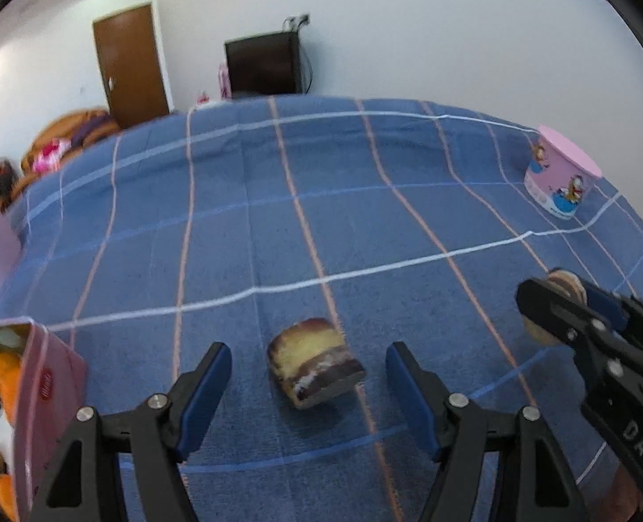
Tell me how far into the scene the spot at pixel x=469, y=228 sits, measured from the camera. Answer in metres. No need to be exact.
~0.20 m
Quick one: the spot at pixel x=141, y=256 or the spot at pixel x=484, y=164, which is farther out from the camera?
The spot at pixel x=484, y=164
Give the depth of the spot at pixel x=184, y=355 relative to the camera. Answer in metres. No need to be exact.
~0.12 m
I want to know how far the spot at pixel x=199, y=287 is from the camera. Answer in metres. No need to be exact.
~0.15 m
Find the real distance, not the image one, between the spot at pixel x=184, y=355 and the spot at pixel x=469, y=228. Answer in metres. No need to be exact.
~0.22 m
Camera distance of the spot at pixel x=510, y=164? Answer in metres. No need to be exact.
~0.28 m
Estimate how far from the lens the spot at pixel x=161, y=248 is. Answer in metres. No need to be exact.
~0.18 m
